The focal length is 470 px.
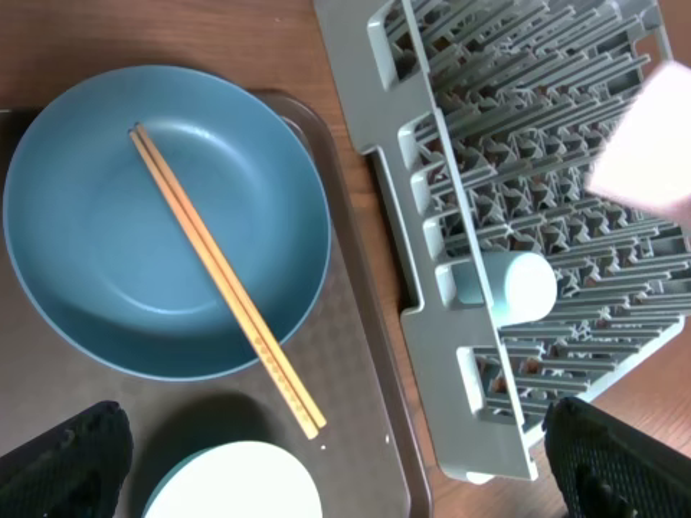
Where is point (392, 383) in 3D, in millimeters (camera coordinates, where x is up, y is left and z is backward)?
(-110, -41, -413)

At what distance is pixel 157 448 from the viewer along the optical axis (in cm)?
30.7

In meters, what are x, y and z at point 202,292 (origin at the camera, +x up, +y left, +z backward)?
(-0.025, 0.104, -0.336)

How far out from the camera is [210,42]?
375 millimetres

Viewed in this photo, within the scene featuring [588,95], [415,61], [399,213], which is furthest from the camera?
[588,95]

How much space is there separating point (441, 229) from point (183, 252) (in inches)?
8.17

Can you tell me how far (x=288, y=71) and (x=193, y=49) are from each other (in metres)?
0.084

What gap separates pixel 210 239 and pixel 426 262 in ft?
0.595

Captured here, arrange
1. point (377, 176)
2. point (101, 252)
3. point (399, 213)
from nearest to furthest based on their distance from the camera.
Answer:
point (101, 252)
point (399, 213)
point (377, 176)

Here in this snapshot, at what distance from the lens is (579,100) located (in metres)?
0.637

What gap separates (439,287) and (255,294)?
0.498 feet

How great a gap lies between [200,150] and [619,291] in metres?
0.538

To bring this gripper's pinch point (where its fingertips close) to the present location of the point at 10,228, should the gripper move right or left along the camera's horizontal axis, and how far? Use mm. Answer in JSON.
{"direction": "left", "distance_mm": 174}

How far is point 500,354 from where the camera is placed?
14.22 inches

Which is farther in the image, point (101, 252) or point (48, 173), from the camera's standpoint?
point (101, 252)

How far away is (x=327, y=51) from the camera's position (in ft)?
1.437

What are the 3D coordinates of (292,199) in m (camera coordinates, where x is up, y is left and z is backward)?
(0.046, 0.040, -0.358)

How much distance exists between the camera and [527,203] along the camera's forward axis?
0.540 meters

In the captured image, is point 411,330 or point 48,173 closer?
point 48,173

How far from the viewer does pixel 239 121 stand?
0.340m

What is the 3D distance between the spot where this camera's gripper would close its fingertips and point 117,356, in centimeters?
21.7

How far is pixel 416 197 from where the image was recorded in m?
0.393

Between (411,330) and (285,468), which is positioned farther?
(411,330)

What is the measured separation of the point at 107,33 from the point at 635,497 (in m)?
0.392

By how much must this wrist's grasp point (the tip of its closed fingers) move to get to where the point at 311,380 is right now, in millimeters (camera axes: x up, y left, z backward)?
(-64, 24, -282)

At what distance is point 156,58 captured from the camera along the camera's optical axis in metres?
0.349

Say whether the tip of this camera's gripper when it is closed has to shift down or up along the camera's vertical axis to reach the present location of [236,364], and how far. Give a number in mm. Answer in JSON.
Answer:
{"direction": "down", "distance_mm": 34}
